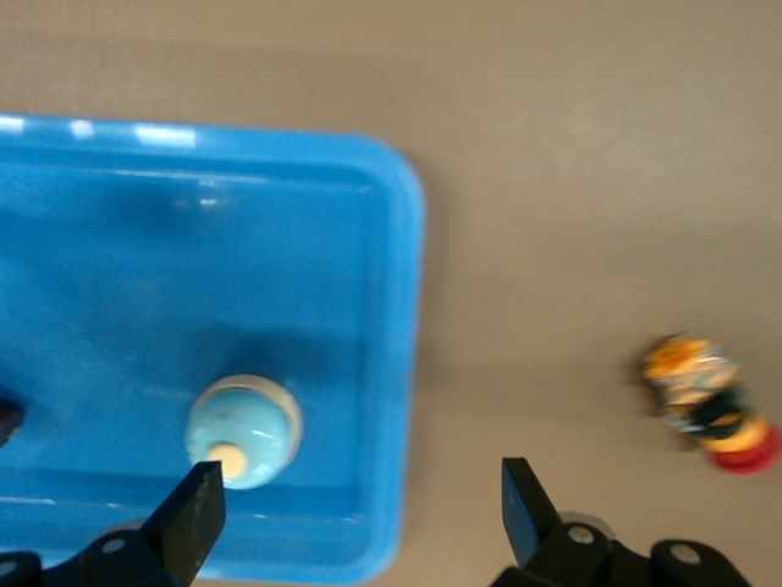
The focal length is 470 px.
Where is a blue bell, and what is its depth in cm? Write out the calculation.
Position in the image: (242, 431)
Edge pixels: (199, 397), (289, 462)
Span in pixels = √((289 - 199)² + (462 - 397)²) = 111 px
True span ≈ 6.4 cm
Depth = focal length · true span / span in pixels = 470 · 6.4 / 111 = 27.1 cm
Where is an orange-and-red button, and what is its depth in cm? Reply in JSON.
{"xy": [709, 405], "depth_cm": 25.3}
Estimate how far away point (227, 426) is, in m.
0.254
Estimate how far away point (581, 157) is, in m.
0.251
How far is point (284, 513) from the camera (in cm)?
30.6
